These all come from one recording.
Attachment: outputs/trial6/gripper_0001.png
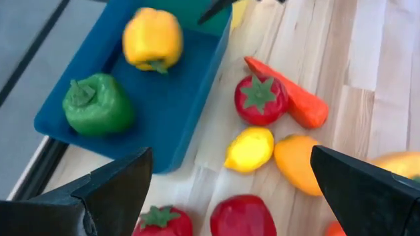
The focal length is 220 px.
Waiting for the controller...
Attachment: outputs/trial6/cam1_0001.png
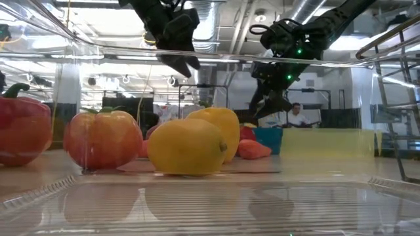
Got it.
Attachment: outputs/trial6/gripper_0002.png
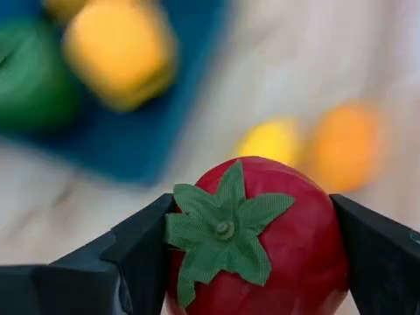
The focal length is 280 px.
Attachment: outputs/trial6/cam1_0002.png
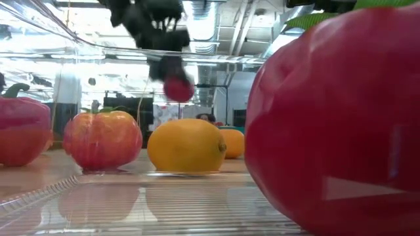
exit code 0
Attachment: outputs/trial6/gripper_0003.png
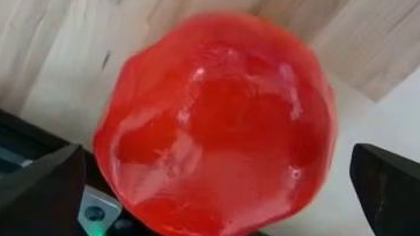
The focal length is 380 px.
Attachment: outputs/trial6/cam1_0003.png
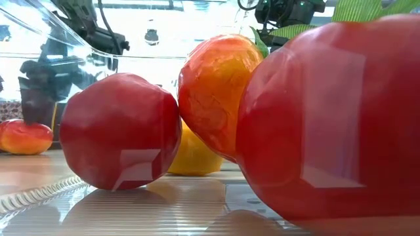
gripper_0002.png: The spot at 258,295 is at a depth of 72 millimetres.
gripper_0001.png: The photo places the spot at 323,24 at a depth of 351 millimetres.
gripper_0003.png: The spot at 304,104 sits 103 millimetres from the camera.
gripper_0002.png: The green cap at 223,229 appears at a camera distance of 78 millimetres.
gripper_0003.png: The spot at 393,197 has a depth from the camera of 92 millimetres.
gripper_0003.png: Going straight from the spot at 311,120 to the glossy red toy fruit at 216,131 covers 26 millimetres.
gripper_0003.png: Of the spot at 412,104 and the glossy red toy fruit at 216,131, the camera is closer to the glossy red toy fruit at 216,131.
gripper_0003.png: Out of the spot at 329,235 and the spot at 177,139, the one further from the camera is the spot at 329,235.
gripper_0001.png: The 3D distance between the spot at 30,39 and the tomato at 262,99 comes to 1986 millimetres.
